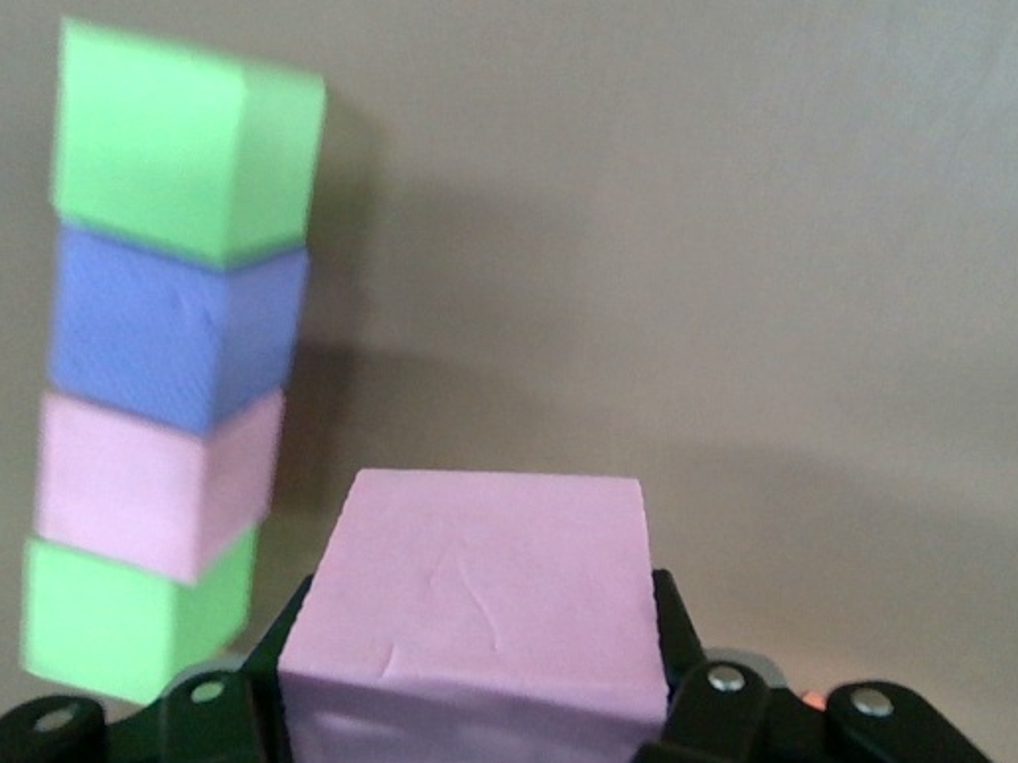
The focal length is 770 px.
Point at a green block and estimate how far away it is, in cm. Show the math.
Location: (186, 144)
Opposite edges: (58, 124), (312, 179)
Span in the image = √((312 - 58)² + (179 - 124)²) = 260 px
True span ≈ 8.2 cm
Distance = focal length · true span / span in the image = 770 · 8.2 / 260 = 24.3 cm
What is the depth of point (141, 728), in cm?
10.9
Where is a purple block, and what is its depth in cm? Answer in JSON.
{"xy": [172, 342], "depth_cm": 24.7}
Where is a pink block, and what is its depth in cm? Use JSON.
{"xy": [470, 647], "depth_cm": 11.5}
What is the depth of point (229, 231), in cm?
23.6
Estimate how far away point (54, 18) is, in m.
0.293
